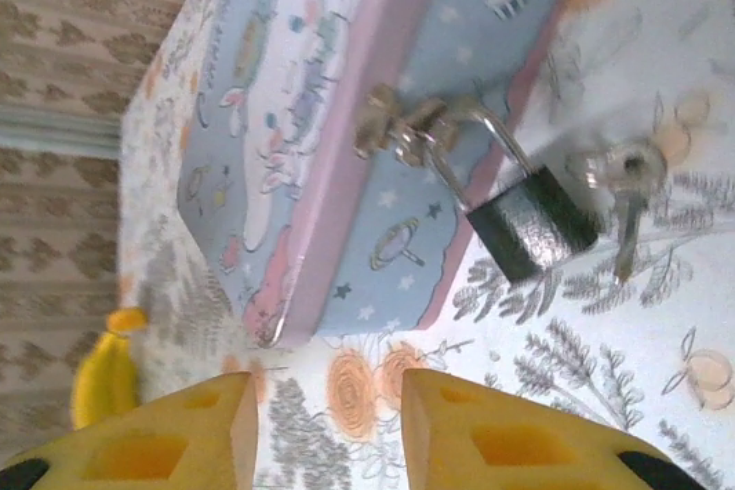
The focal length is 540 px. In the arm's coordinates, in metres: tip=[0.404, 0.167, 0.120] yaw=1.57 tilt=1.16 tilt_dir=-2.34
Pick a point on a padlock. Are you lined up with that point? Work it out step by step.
Padlock: pixel (532, 222)
Going straight down, the gripper lands at: (657, 366)
Error right in the image ≈ -0.020 m
Error up in the image ≈ 0.043 m
Image right, in the arm's axes = (cos(yaw), sin(yaw)) = (cos(1.57), sin(1.57)) = (0.001, 1.000)
Image up, in the arm's axes = (-sin(yaw), cos(yaw)) = (-1.000, 0.001)
Move = error right × image right + error up × image up = -0.020 × (0.001, 1.000) + 0.043 × (-1.000, 0.001) = (-0.043, -0.020) m
Goal = tip + move = (0.404, 0.167) + (-0.043, -0.020) = (0.361, 0.147) m
Length of the move = √((-0.043)² + (-0.020)²) = 0.047 m
Lined up (within 0.02 m)? 0.047 ≥ 0.02, so no
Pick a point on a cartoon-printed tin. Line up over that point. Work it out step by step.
Cartoon-printed tin: pixel (291, 69)
Going straight down, the gripper lands at: (657, 366)
Error right in the image ≈ -0.065 m
Error up in the image ≈ 0.099 m
Image right, in the arm's axes = (cos(yaw), sin(yaw)) = (cos(1.57), sin(1.57)) = (0.001, 1.000)
Image up, in the arm's axes = (-sin(yaw), cos(yaw)) = (-1.000, 0.001)
Move = error right × image right + error up × image up = -0.065 × (0.001, 1.000) + 0.099 × (-1.000, 0.001) = (-0.099, -0.065) m
Goal = tip + move = (0.404, 0.167) + (-0.099, -0.065) = (0.305, 0.102) m
Length of the move = √((-0.099)² + (-0.065)²) = 0.118 m
Lined up before the move (within 0.02 m)? 0.118 ≥ 0.02, so no
